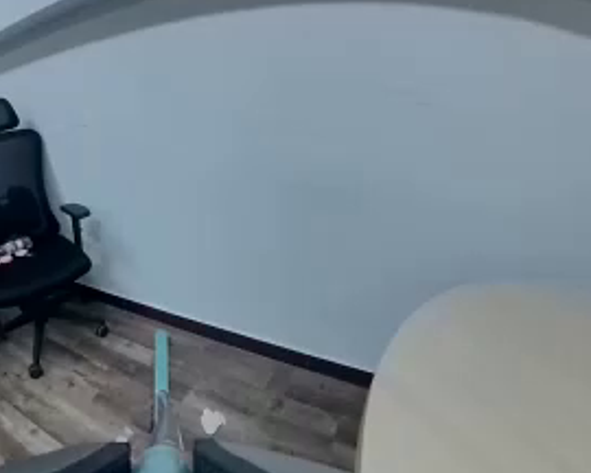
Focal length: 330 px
Not the pixel distance, the real one: how far is the spot at pixel column 395, row 261 from the spot at pixel column 174, row 88?
=> about 952 mm
Estimate depth: the spot at pixel column 9, row 12.
=> about 919 mm
Which one is closer up, the spot at pixel column 395, row 261 or the spot at pixel column 143, row 325?
=> the spot at pixel column 395, row 261
Determine the distance from the spot at pixel column 68, row 31 to the spot at pixel column 211, row 121.
=> about 769 mm
The spot at pixel column 174, row 88 is how far from the camera?
=> about 1092 mm
Say how far the spot at pixel column 9, row 12 is from the spot at pixel column 143, row 325.
=> about 1606 mm
